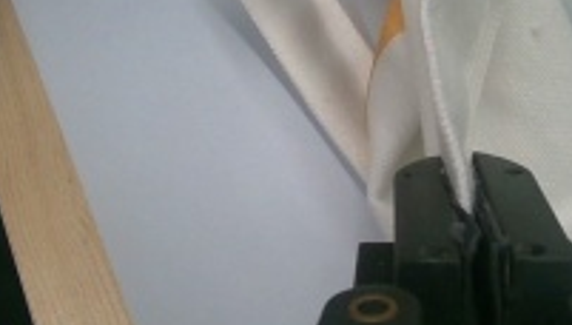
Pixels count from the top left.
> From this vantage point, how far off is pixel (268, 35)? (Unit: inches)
6.6
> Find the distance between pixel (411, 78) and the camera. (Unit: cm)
12.3
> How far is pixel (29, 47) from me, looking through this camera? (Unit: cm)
21.6
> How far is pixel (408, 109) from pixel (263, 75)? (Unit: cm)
6.7
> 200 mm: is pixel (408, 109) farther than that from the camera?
No
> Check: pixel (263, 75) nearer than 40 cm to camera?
Yes
